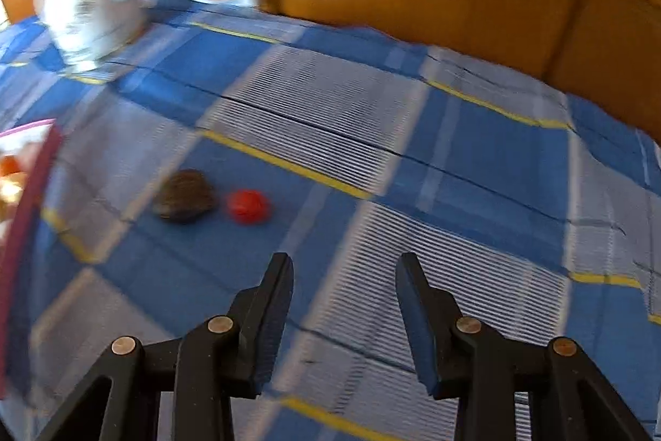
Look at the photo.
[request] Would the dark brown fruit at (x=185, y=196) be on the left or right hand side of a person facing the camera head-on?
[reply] Right
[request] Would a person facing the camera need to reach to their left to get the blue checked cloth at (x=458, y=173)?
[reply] Yes
